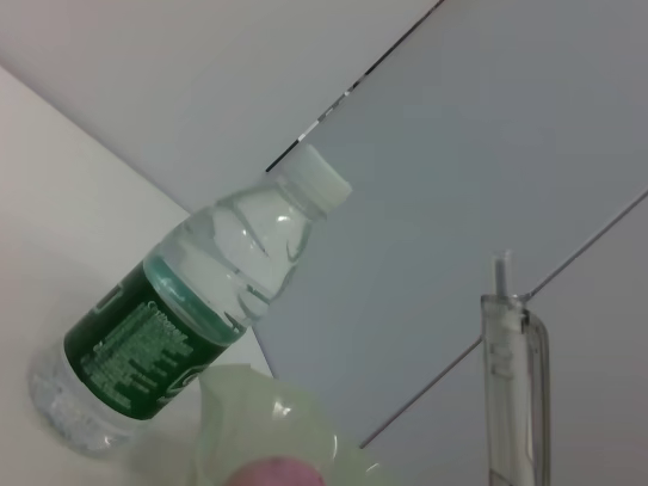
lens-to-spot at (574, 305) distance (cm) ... 49.3
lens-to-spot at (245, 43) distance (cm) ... 77.1
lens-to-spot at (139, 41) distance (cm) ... 73.8
